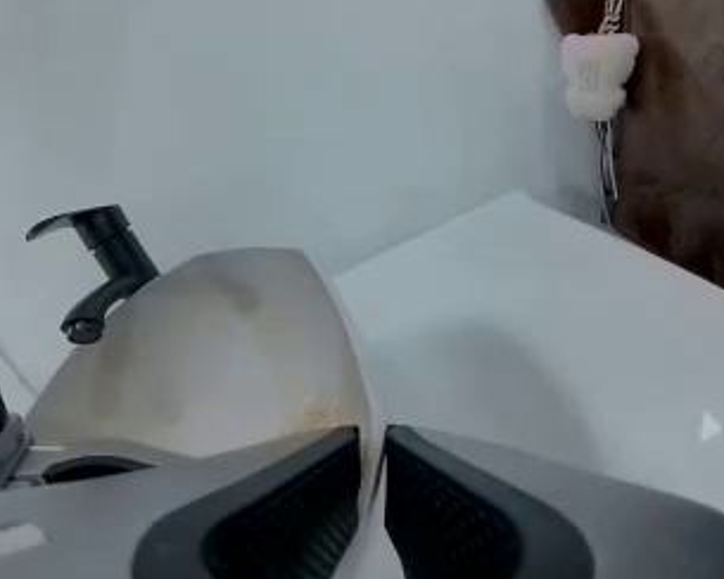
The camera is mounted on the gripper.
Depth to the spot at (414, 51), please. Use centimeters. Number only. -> 30.0
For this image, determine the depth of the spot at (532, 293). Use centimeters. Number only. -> 21.1
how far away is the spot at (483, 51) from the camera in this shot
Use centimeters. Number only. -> 29.8
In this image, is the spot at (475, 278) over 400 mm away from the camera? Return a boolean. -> False
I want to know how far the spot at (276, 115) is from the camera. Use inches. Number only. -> 12.7
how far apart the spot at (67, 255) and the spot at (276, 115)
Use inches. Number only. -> 12.2
